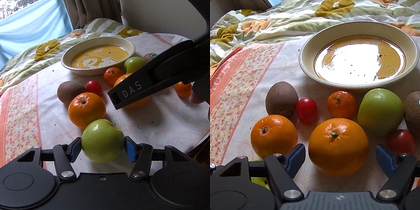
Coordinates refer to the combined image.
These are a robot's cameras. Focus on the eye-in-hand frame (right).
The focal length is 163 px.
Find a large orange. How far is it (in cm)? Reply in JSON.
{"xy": [338, 143], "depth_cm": 14.6}
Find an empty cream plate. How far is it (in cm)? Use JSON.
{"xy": [359, 30], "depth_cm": 31.9}
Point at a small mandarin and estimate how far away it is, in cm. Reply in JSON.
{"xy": [342, 104], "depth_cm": 19.4}
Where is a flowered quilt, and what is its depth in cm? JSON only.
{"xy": [293, 16], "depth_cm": 91.5}
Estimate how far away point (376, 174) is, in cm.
16.6
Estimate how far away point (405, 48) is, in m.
0.262
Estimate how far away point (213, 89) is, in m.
0.317
